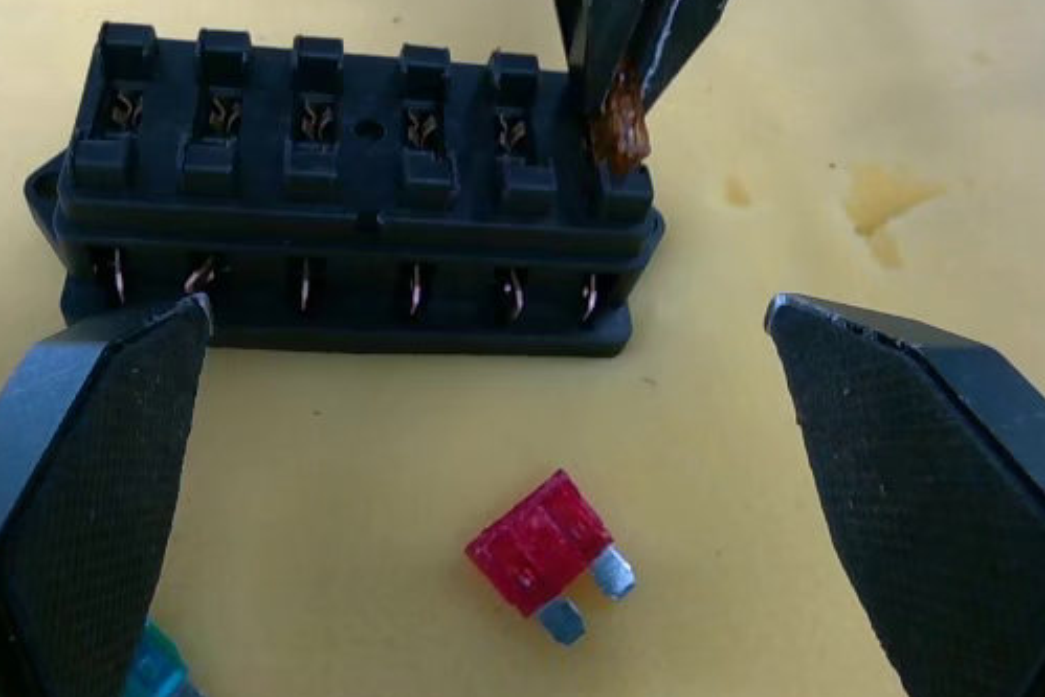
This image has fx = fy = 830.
Which side of the teal fuse at x=156, y=687, right or left as the camera sees it, would you poke so that it slides closer to the red fuse at x=547, y=538? Return JSON.
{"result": "left"}
Ranked by vertical place in the image, with rank 1 nearest the top edge, which of the teal fuse at x=156, y=687 or the red fuse at x=547, y=538 has the lower-numbered rank? Return JSON.
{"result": "the red fuse"}
Which way would you flick the teal fuse at x=156, y=687, right or left from the camera's view, to shrink its gap to the red fuse at x=547, y=538? Return JSON.
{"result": "right"}
